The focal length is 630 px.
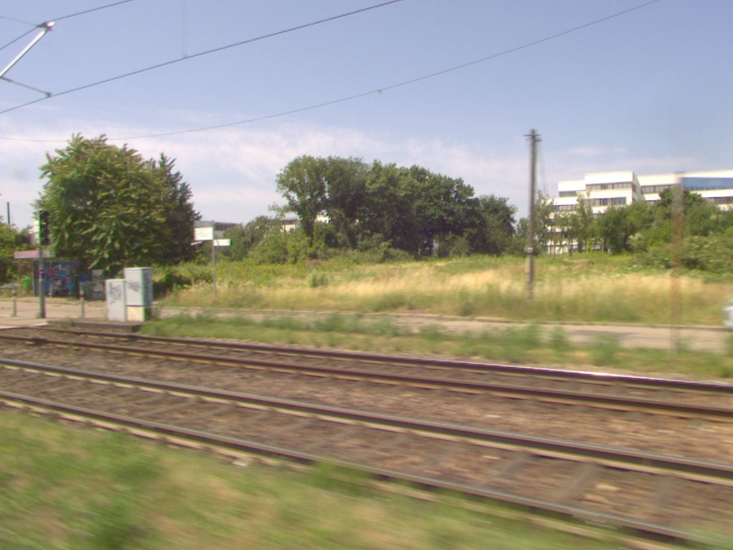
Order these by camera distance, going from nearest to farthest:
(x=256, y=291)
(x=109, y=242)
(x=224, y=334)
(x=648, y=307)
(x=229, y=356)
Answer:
(x=229, y=356) → (x=224, y=334) → (x=648, y=307) → (x=256, y=291) → (x=109, y=242)

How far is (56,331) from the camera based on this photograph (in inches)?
678

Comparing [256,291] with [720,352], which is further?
[256,291]

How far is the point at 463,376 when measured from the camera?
32.6 feet

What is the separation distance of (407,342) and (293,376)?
3201 millimetres

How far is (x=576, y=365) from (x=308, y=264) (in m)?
50.8

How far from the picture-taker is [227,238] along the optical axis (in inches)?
1069

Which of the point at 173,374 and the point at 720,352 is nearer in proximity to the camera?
the point at 173,374

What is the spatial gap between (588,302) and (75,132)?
27.8 m

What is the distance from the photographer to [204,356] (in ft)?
38.5

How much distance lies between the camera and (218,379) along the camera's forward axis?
9.64 m

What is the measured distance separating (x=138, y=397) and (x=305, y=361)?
3.44 metres

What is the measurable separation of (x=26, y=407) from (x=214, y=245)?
19.5 metres

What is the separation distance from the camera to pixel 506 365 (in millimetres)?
10439

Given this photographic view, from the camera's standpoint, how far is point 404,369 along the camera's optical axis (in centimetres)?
1066

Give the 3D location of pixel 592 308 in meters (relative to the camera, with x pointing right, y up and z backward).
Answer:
(6.43, -0.92, -17.55)

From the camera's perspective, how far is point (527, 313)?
18.3 metres

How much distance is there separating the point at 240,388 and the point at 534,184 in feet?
45.9

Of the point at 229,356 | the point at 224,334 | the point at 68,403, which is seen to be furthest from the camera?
the point at 224,334

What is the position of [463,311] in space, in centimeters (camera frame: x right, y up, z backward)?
(300, -107, -1920)

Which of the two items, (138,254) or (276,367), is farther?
(138,254)

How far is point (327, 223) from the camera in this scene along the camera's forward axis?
74.9 meters

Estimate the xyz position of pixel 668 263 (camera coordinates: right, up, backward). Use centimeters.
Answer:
(1488, 53, -3012)
